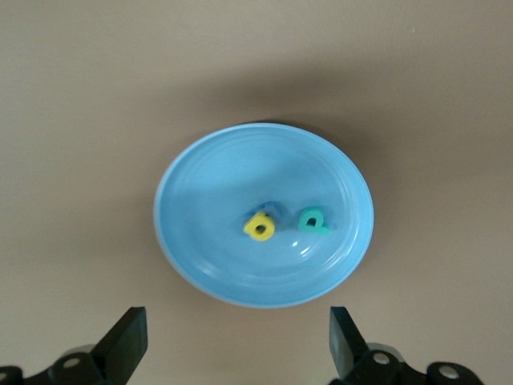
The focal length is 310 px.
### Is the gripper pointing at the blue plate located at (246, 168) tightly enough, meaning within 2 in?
No

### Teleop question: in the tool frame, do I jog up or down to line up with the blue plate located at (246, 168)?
Up

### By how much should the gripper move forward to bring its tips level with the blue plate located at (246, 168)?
0.122 m

